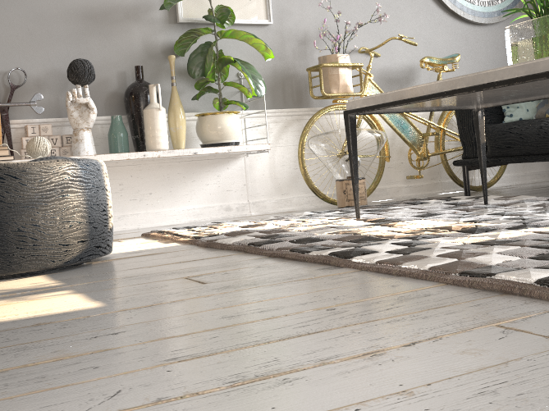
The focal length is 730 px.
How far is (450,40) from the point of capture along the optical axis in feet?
15.8

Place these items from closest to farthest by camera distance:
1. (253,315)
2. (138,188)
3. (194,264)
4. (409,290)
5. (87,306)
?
(253,315), (409,290), (87,306), (194,264), (138,188)

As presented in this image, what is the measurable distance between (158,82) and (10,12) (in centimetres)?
81

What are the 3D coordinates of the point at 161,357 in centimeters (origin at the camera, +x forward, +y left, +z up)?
(107, 16, -22)

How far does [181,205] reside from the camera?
156 inches

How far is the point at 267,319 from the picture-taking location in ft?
4.17

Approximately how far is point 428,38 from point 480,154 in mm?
1723

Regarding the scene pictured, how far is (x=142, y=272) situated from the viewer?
2.03m

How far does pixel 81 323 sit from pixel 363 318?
538mm

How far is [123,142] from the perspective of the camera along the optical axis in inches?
142

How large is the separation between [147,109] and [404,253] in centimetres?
209

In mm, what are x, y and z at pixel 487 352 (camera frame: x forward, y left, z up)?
(954, -276, -190)

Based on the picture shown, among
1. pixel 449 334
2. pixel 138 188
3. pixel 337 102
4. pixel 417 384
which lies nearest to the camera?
pixel 417 384

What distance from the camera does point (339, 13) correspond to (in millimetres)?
4209

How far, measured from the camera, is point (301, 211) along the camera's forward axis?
416cm

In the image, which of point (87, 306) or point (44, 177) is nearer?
point (87, 306)

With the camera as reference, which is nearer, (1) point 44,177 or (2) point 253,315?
(2) point 253,315

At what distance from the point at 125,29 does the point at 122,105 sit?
407 mm

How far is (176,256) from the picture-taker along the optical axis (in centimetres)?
237

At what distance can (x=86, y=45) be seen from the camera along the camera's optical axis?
3708 mm

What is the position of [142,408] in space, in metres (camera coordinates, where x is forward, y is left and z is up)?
(0.85, 0.15, -0.23)

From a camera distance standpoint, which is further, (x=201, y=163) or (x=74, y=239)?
(x=201, y=163)

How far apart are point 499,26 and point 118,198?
2954 millimetres
